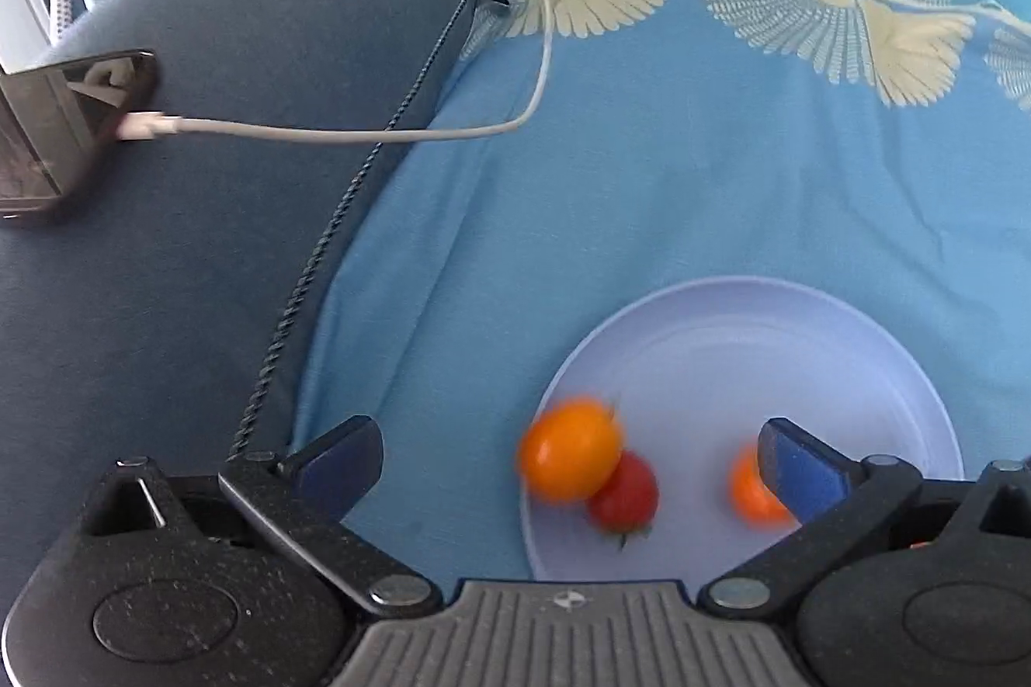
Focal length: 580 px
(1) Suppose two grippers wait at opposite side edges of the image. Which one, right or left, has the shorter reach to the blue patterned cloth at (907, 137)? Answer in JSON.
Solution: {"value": "right"}
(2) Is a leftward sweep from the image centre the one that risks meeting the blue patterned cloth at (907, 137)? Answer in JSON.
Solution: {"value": "no"}
